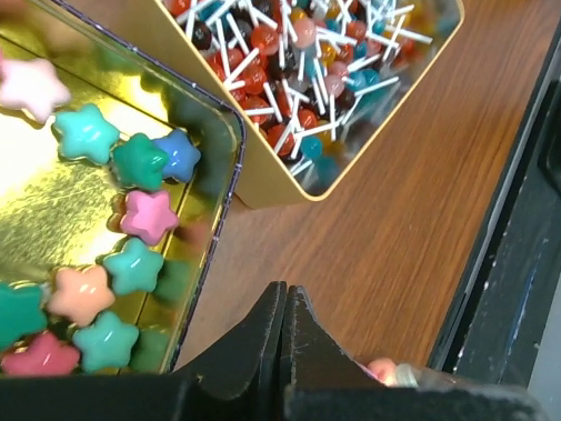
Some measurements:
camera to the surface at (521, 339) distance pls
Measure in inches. About 15.2 in from the camera.
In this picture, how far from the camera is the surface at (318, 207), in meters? Approximately 0.261 m.
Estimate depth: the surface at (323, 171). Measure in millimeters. The camera is 230 mm from the surface at (323, 171).
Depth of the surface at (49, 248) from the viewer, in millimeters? Maybe 174 mm.
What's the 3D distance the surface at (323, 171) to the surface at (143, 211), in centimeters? About 9.5 cm apart.
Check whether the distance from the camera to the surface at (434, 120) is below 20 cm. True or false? false
